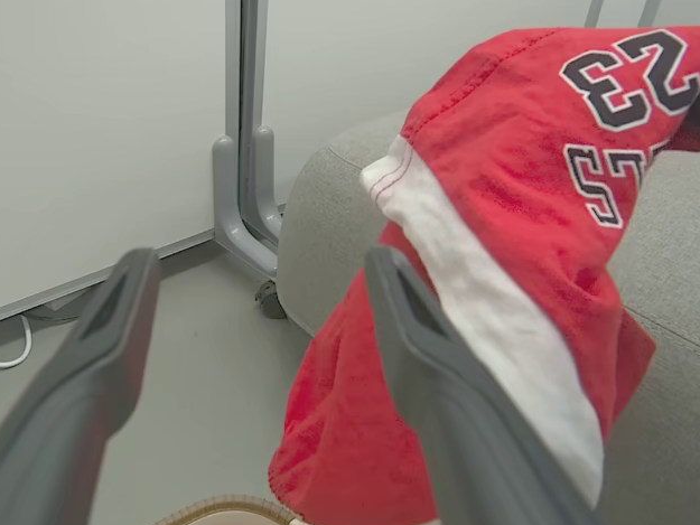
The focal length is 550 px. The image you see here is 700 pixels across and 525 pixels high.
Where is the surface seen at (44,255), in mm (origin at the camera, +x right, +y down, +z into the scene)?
(-416, -7, 699)

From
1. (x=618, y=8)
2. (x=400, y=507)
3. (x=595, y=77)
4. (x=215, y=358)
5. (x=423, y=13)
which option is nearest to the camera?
(x=595, y=77)

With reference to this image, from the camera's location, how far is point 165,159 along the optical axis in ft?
2.527

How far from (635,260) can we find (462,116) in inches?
11.61

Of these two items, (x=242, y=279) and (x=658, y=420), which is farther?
(x=242, y=279)

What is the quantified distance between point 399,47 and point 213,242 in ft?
1.655

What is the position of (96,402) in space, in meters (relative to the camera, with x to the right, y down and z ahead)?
(-0.035, 0.019, 0.072)

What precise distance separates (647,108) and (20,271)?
2.439ft

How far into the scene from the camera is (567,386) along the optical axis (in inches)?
5.53

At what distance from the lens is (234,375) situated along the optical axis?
0.757 metres

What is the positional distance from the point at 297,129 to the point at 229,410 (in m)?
0.488

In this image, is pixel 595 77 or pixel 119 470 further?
pixel 119 470

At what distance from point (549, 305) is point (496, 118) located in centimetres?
7.2

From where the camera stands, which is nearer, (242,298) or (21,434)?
(21,434)

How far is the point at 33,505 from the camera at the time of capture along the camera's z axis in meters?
0.058

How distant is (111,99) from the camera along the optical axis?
66.4cm

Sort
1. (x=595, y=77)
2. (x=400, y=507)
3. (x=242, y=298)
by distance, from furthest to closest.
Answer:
(x=242, y=298) > (x=400, y=507) > (x=595, y=77)

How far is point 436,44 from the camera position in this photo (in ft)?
3.565

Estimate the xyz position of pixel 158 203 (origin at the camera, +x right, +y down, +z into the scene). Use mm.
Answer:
(-290, -89, 799)

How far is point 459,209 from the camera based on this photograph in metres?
0.159

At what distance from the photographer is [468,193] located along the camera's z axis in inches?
6.25

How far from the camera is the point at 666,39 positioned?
0.170 m

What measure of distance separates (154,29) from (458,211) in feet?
2.111
